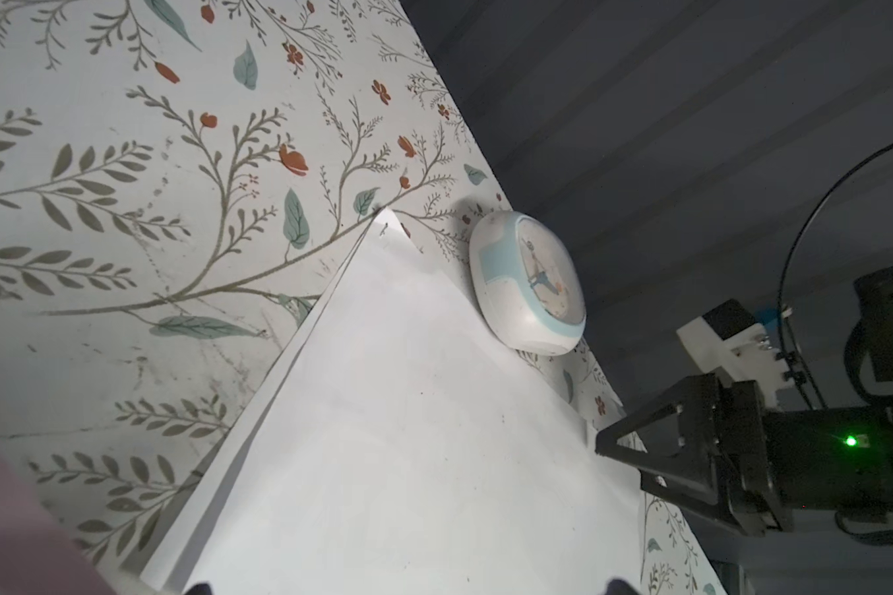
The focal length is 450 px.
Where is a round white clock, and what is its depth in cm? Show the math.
Pixel: (527, 292)
Edges: (505, 210), (546, 355)
Size in pixels = √((546 − 505)² + (355 − 210)²) = 151 px
Real size ≈ 9.7 cm
Distance from the camera = focal length × real size / size in pixels = 450 × 9.7 / 151 = 28.9 cm
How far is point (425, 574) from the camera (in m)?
0.203
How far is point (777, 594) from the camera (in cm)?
49.9
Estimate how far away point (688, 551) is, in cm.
41.2
